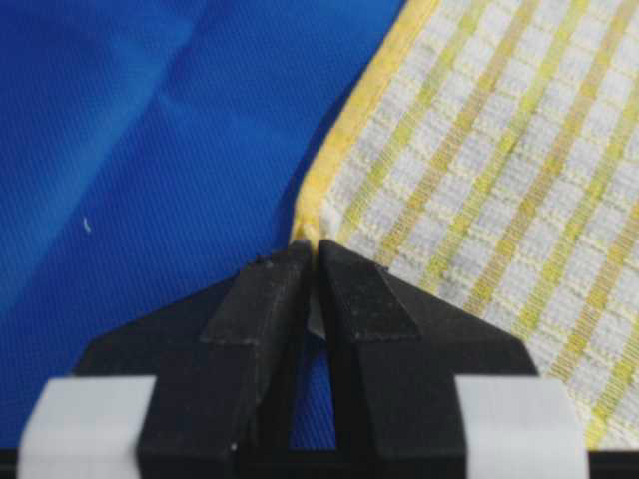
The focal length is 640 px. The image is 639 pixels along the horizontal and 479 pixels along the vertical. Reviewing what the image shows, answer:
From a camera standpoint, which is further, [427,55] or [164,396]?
[427,55]

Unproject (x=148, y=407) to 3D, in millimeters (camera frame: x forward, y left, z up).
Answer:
(77, 19, -21)

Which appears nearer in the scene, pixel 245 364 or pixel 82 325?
pixel 245 364

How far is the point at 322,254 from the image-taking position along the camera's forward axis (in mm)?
149

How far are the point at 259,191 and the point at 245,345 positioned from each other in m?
0.09

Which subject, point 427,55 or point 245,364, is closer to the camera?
point 245,364

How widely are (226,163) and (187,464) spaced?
11.5cm

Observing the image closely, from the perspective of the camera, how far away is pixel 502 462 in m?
0.07

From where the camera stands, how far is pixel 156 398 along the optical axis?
0.08 m

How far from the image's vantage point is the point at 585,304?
0.17 meters

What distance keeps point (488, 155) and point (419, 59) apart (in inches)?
1.40

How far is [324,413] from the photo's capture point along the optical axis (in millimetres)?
159

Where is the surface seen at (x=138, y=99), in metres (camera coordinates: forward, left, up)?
(0.182, 0.049, 0.039)

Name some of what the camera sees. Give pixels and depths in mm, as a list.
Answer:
- hem (329, 171): 175 mm

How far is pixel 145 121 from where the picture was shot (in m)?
0.18

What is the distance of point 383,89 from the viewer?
18.5cm

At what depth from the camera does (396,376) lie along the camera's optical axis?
0.09m

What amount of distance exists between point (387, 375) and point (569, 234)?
0.11 metres
